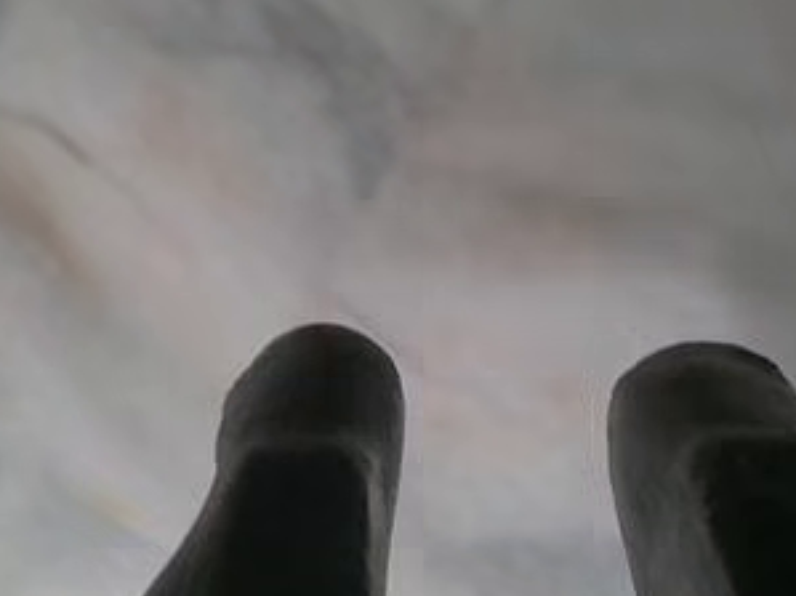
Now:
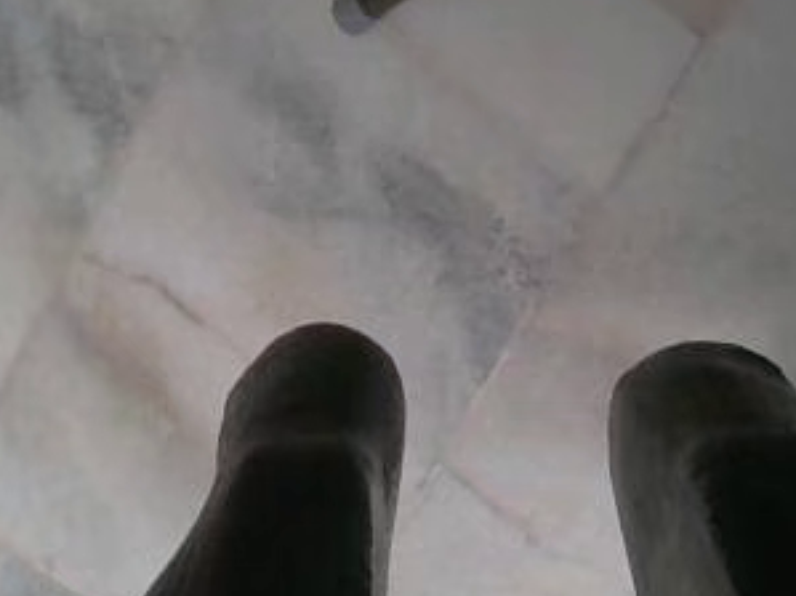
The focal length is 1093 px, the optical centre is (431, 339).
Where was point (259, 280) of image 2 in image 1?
[146, 118]
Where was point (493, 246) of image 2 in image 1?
[375, 77]
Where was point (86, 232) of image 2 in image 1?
out of view
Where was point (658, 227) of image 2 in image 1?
[536, 54]
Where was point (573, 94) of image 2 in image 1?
out of view
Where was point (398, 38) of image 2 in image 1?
out of view
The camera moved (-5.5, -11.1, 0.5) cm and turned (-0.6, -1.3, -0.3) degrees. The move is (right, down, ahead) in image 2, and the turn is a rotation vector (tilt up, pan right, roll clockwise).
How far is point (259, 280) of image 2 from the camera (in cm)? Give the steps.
Same point in image 1: (146, 118)
Lens distortion: small
Without the rotation = (146, 118) rotated by (0.6, 1.3, 0.3) degrees = (173, 106)
Disparity in y = 106 - 280 = -174 px
Pixels from centre = 106 - 339 = -233 px
Depth = (focal length · move down - pixels from centre · move ahead) / disparity = (1093 · (-11.1) - (-233) · 0.5) / (-174) = (-12132.3 - (-116.5)) / (-174) = -12015.8 / (-174) = 69.1 cm
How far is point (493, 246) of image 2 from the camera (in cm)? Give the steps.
Same point in image 1: (375, 77)
Lens distortion: small
Without the rotation = (375, 77) rotated by (0.6, 1.3, 0.3) degrees = (401, 65)
Disparity in y = 65 - 246 = -181 px
Pixels from centre = 65 - 339 = -274 px
Depth = (focal length · move down - pixels from centre · move ahead) / disparity = (1093 · (-11.1) - (-274) · 0.5) / (-181) = (-12132.3 - (-137)) / (-181) = -11995.3 / (-181) = 66.3 cm
